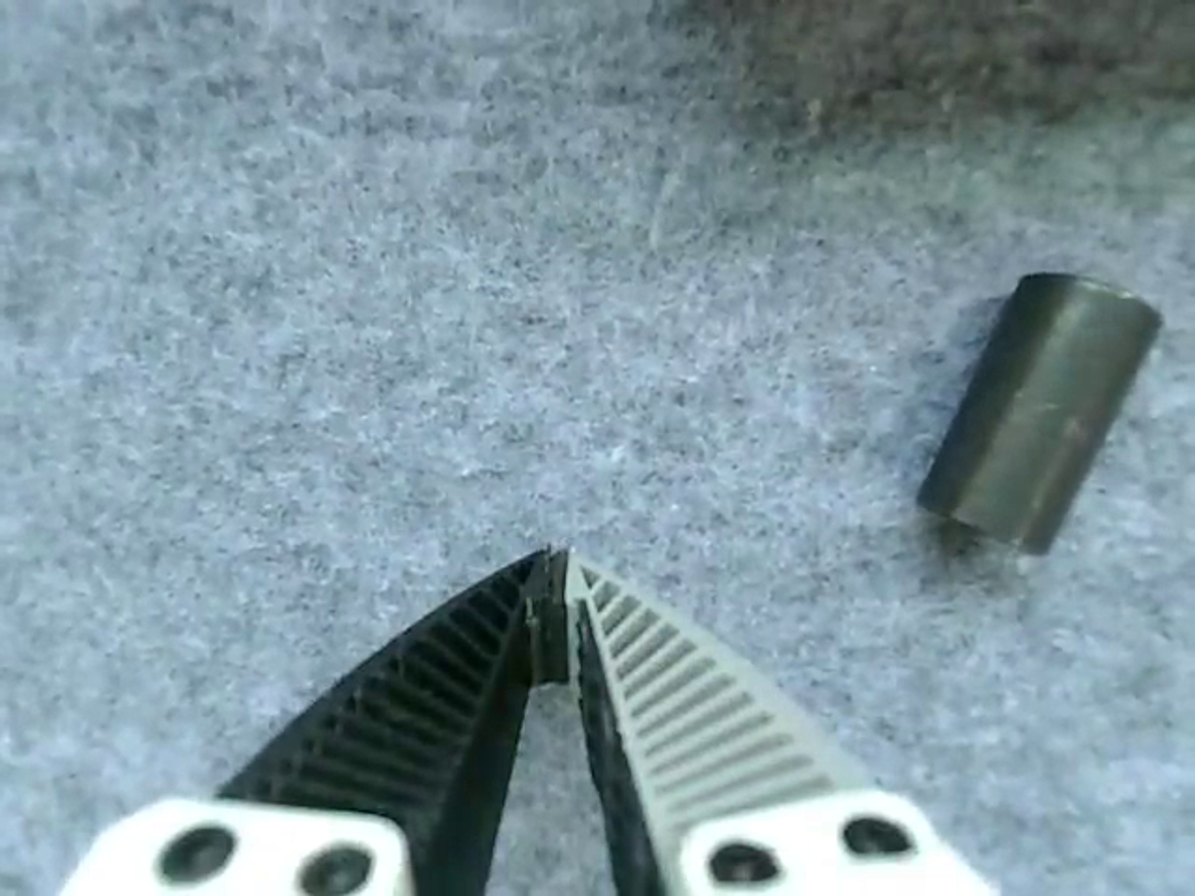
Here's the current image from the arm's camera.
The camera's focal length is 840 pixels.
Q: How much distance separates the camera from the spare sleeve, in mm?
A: 102 mm
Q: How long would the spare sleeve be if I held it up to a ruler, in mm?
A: 32 mm
